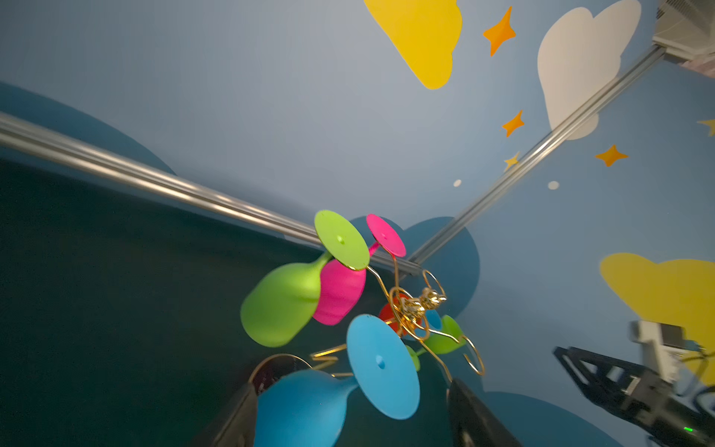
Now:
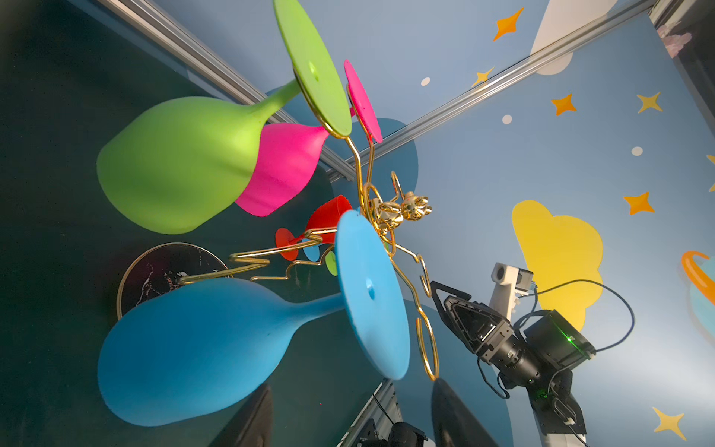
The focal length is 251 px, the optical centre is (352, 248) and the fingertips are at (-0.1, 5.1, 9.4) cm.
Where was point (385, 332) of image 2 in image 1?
[393, 390]
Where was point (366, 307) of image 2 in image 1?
[374, 374]
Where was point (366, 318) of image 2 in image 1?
[374, 381]
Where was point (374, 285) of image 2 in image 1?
[384, 359]
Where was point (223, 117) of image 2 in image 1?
[299, 273]
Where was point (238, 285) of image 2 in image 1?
[308, 374]
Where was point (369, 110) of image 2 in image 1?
[393, 236]
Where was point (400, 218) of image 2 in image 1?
[421, 308]
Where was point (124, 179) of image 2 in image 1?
[253, 317]
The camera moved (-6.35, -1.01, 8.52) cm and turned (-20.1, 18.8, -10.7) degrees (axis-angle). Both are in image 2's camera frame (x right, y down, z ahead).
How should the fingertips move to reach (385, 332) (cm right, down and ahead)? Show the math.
In image 1: (393, 390)
Lens distortion: small
Corrected for the turn = (393, 390) rotated by (20.1, -18.8, 10.7) degrees = (293, 288)
Disparity in x = 293 - 385 = -92 px
Pixels from centre = 293 - 352 = -59 px
Depth = (focal length · move right - pixels from centre · move ahead) / disparity = (251 · (-6.35) - (-59) · 8.52) / (-92) = (-1593.85 - (-502.68)) / (-92) = -1091.17 / (-92) = 11.9 cm
Right of the camera ≈ 1.6 cm
Down from the camera ≈ 3.7 cm
Offset = (right, down, depth) - fingertips = (1.6, 3.7, 11.9) - (-0.1, 5.1, 9.4) = (1.7, -1.4, 2.5) cm
Is that point where the fingertips would close? no
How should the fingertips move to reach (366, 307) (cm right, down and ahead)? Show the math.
In image 1: (374, 374)
Lens distortion: small
Corrected for the turn = (374, 374) rotated by (20.1, -18.8, 10.7) degrees = (277, 273)
Disparity in x = 277 - 366 = -89 px
Pixels from centre = 277 - 352 = -75 px
Depth = (focal length · move right - pixels from centre · move ahead) / disparity = (251 · (-6.35) - (-75) · 8.52) / (-89) = (-1593.85 - (-639)) / (-89) = -954.85 / (-89) = 10.7 cm
Right of the camera ≈ 0.6 cm
Down from the camera ≈ 2.3 cm
Offset = (right, down, depth) - fingertips = (0.6, 2.3, 10.7) - (-0.1, 5.1, 9.4) = (0.7, -2.8, 1.3) cm
Is that point where the fingertips would close? no
